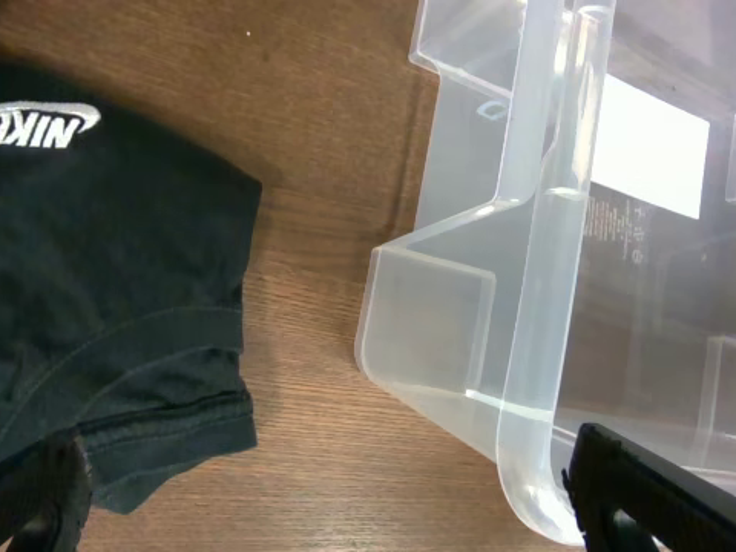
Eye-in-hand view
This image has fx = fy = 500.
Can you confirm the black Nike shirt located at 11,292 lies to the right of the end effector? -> Nope
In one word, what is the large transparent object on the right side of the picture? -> Bin
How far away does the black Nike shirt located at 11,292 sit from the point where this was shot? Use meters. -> 0.166 metres
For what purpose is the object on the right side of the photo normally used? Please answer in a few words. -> Storing or holding items.
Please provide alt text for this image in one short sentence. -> A folded black Nike garment and a clear plastic bin rest on a brown wooden surface.
